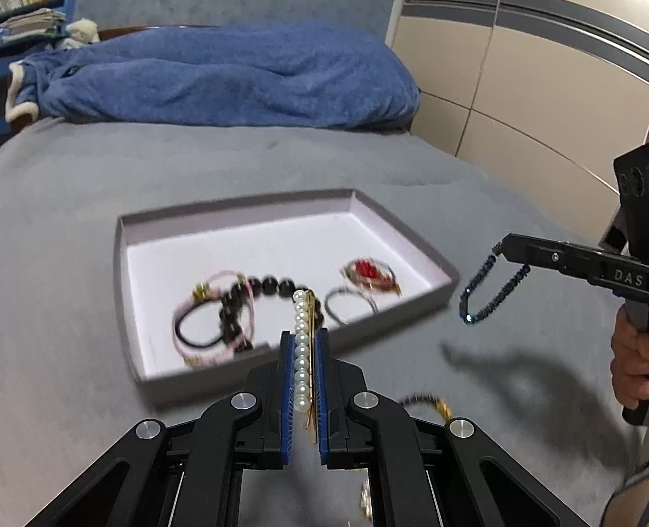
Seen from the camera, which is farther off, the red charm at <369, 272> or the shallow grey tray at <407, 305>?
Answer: the red charm
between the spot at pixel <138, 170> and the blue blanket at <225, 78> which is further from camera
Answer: the blue blanket at <225, 78>
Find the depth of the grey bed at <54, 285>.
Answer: approximately 20.4 centimeters
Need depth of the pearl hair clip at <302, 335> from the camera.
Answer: approximately 11.3 centimeters
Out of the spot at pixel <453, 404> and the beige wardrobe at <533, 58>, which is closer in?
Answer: the spot at pixel <453, 404>
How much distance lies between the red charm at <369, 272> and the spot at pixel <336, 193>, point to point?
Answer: approximately 13.3 centimeters
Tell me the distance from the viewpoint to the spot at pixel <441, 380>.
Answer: approximately 22.5 centimeters
